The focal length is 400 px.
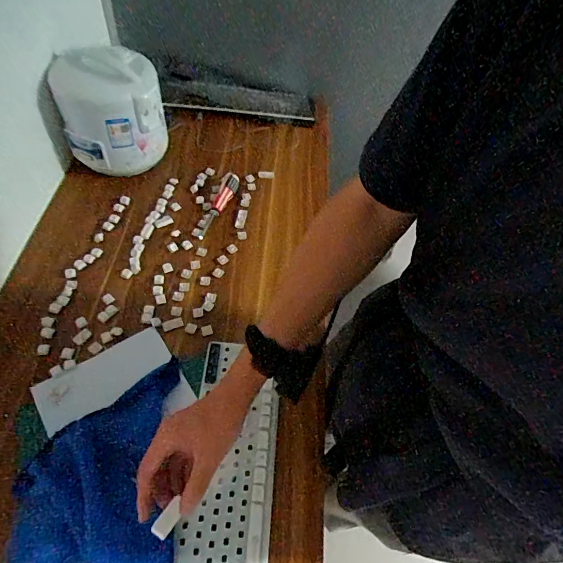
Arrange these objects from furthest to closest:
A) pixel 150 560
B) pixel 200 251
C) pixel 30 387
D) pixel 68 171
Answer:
pixel 68 171
pixel 200 251
pixel 30 387
pixel 150 560

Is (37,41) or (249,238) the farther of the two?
(37,41)

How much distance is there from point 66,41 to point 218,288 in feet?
2.460

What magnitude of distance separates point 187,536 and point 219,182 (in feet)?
2.270

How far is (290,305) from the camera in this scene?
2.489 ft

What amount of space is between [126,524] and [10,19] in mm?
1068

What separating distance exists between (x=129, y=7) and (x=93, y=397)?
794mm

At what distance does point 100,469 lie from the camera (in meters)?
0.567

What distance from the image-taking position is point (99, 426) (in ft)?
1.948

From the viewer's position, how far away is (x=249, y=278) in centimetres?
79.8

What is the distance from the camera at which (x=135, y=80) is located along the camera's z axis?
2.754ft

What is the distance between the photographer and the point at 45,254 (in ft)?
2.652

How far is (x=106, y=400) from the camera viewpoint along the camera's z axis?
26.59 inches

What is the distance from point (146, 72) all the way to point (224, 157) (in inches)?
10.43

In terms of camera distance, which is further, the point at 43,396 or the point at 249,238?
the point at 249,238

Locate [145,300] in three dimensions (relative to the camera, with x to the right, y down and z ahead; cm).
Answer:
(-25.5, 3.6, 74.4)

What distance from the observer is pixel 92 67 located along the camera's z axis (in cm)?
90.0

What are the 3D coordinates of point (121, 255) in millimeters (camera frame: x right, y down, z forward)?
(-326, -52, 808)

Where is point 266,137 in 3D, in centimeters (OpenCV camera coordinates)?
(-3.9, -38.0, 105.0)

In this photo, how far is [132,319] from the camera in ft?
2.365

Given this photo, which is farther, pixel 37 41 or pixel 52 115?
pixel 37 41

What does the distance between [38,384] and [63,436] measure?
0.412 feet

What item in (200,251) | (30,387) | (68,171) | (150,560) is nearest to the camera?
(150,560)
